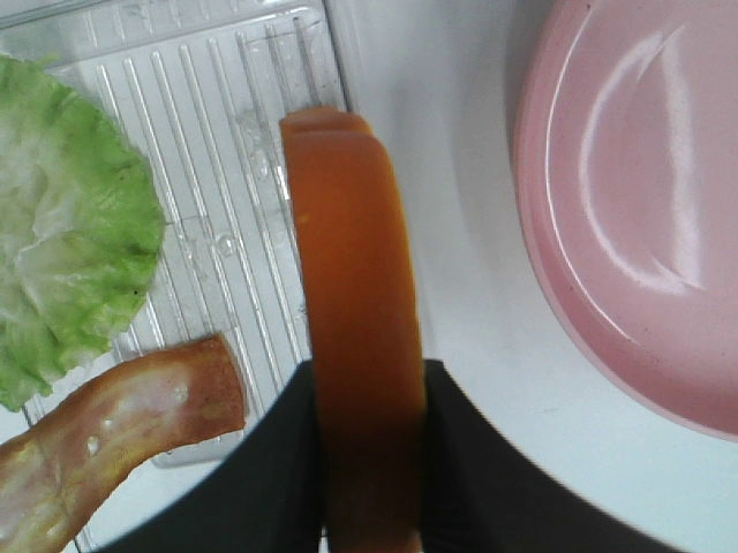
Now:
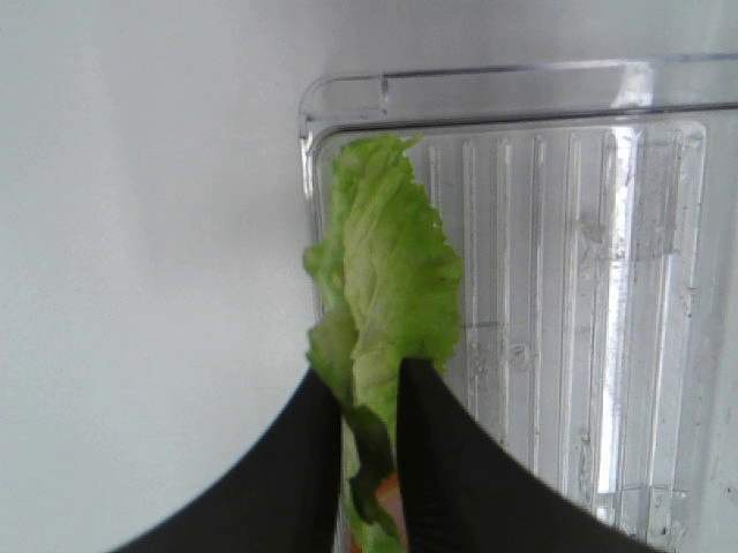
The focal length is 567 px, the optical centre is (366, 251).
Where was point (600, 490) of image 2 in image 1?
hidden
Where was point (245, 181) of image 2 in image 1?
out of view
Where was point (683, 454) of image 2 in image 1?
hidden
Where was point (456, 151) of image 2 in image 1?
[117, 69]
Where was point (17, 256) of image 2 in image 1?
out of view
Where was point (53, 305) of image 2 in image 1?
out of view
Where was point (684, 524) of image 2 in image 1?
hidden
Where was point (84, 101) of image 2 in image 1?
out of view
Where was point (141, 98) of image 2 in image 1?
out of view
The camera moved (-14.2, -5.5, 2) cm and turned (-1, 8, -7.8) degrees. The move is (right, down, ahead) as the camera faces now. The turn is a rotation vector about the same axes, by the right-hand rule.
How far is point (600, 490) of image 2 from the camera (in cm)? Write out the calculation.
Match in image 1: hidden, so can't triangulate
Estimated depth ≈ 21.7 cm
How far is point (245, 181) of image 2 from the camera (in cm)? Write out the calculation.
Match in image 1: out of view, so can't triangulate
Estimated depth ≈ 18.1 cm
